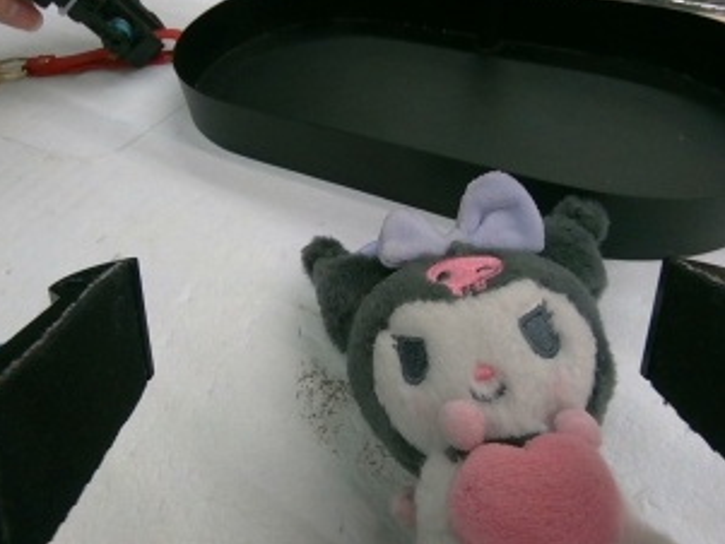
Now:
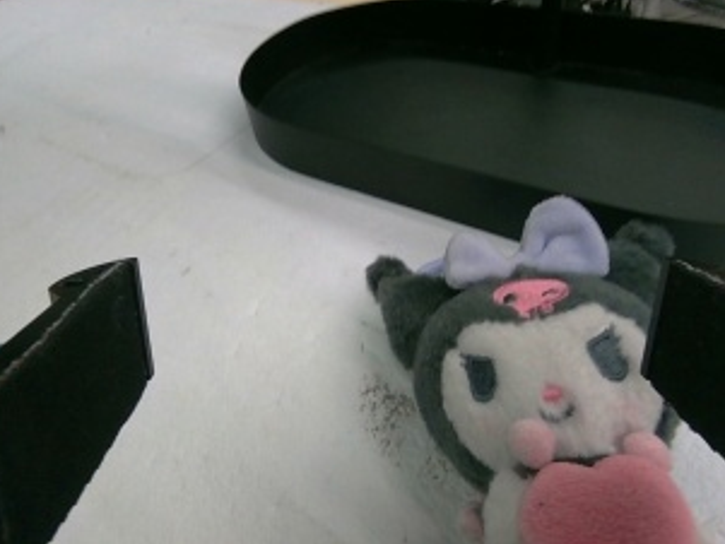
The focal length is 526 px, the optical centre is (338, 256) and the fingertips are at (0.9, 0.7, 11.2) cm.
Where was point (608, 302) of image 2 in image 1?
[540, 277]
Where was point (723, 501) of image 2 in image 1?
[654, 472]
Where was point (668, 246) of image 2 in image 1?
[603, 222]
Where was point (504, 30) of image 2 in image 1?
[447, 7]
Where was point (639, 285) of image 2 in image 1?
[574, 260]
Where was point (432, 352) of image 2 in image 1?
[364, 334]
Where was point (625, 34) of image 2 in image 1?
[567, 15]
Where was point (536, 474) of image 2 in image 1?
[466, 457]
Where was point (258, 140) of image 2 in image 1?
[194, 120]
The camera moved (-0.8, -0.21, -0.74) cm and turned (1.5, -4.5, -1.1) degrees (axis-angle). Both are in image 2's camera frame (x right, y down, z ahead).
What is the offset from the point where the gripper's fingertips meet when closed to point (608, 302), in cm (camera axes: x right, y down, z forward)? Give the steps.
In image 1: (540, 277)
Lens distortion: small
Without the rotation = (540, 277) rotated by (-1.5, 4.5, 1.1) degrees = (589, 296)
Shift in x = 589 - 608 = -19 px
Pixels from centre = 589 - 338 = 251 px
Depth = (focal length * move right - pixels from centre * move ahead) / shift = (526 * (-0.8) - 251 * (-0.74)) / (-19) = (-420.8 - (-185.74)) / (-19) = -235.06 / (-19) = 12.4 cm
Right of the camera = (x - centre x) * depth / focal length = (608 - 338) * 12.4 / 526 = 6.4 cm
Down from the camera = (y - centre y) * depth / focal length = (302 - 256) * 12.4 / 526 = 1.1 cm
From the fingertips = (right, down, depth) - fingertips = (6.4, 1.1, 12.4) - (0.9, 0.7, 11.2) = (5.5, 0.4, 1.2) cm
Between the fingers? no
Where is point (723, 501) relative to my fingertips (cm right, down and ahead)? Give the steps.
In image 1: (654, 472)
Lens distortion: small
Without the rotation = (654, 472) rotated by (-1.5, 4.5, 1.1) degrees = (713, 507)
Shift in x = 713 - 723 = -10 px
Pixels from centre = 713 - 338 = 375 px
Depth = (focal length * move right - pixels from centre * move ahead) / shift = (526 * (-0.8) - 375 * (-0.74)) / (-10) = (-420.8 - (-277.5)) / (-10) = -143.3 / (-10) = 14.3 cm
Right of the camera ≈ 10.6 cm
Down from the camera ≈ 6.8 cm
From the fingertips = (right, down, depth) - fingertips = (10.6, 6.8, 14.3) - (0.9, 0.7, 11.2) = (9.7, 6.1, 3.1) cm
Between the fingers? no
